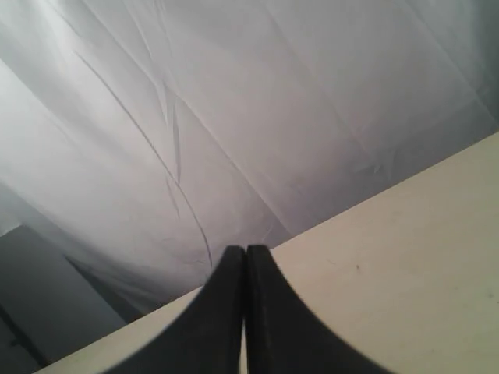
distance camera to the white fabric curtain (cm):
84.0
